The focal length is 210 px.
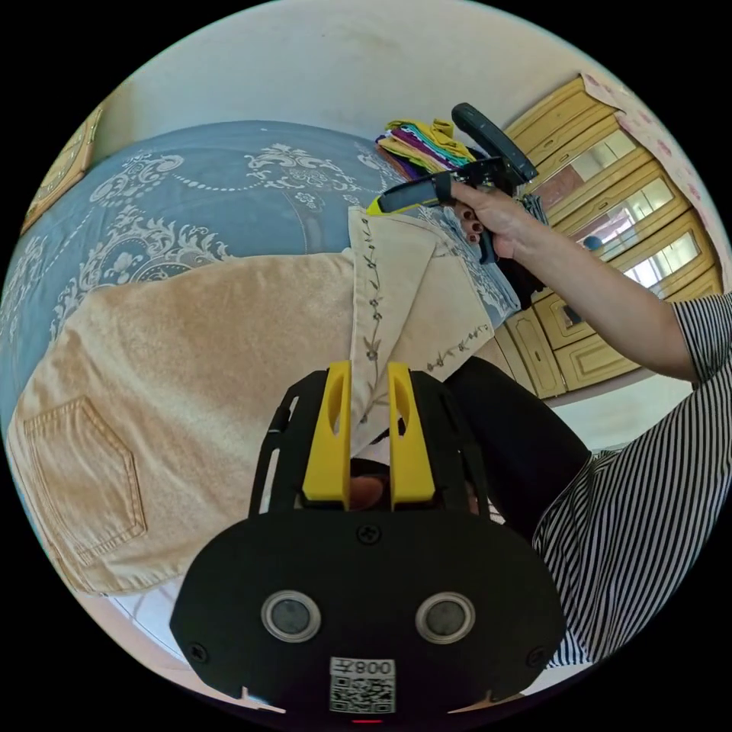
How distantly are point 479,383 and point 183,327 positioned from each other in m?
0.45

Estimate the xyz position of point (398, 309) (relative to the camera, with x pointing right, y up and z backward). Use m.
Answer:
(0.044, 0.100, -0.325)

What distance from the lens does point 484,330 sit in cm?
44.7

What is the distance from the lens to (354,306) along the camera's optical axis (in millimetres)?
285

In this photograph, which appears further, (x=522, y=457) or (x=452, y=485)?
(x=522, y=457)

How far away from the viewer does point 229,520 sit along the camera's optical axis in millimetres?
144

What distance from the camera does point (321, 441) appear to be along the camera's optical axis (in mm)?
78

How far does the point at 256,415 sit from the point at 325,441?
146 millimetres

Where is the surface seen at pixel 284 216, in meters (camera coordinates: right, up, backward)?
(-0.153, 0.280, -0.304)

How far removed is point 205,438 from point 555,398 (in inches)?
89.83

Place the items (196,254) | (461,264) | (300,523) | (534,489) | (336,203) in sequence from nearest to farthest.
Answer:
(300,523)
(196,254)
(534,489)
(336,203)
(461,264)

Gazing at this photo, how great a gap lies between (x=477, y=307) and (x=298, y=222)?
0.43 metres

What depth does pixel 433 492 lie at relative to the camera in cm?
6.2

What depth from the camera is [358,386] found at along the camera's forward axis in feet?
0.80

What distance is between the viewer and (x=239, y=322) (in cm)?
20.6

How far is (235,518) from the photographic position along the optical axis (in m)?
0.15

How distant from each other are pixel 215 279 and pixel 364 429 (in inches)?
9.85

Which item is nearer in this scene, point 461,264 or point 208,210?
point 208,210

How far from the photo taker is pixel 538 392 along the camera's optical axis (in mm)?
1594

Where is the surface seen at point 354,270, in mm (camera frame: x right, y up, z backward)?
(-25, 162, -312)

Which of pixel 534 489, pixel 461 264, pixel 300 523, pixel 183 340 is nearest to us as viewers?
pixel 300 523

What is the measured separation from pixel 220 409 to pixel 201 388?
2.9 centimetres

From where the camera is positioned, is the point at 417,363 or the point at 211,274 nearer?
the point at 211,274
